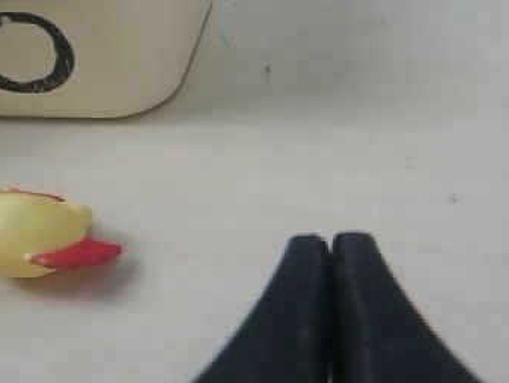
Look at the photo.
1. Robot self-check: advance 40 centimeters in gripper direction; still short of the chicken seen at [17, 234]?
No
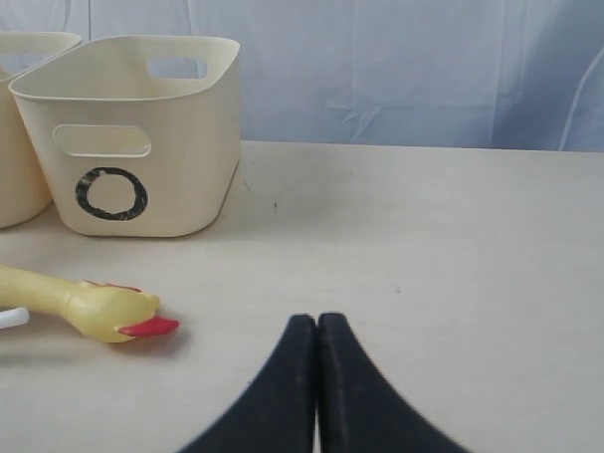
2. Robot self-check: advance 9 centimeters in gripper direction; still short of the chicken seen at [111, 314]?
Yes
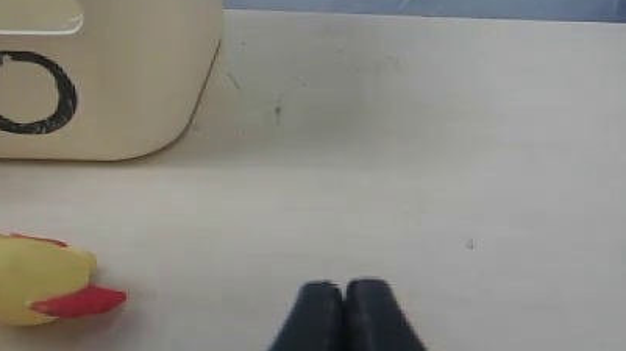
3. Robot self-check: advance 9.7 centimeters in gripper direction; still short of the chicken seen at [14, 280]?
Yes
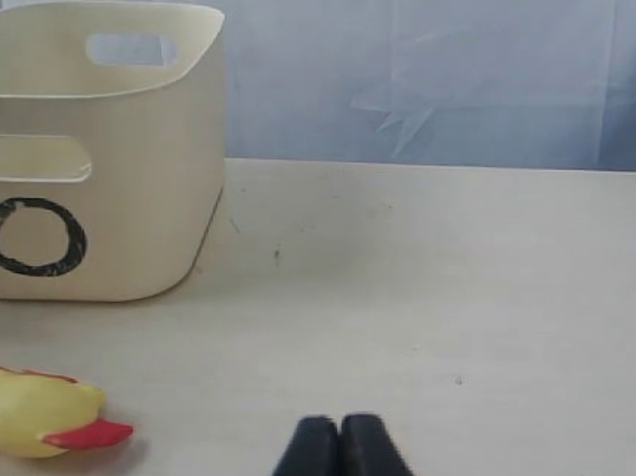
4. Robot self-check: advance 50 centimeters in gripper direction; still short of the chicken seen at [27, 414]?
No
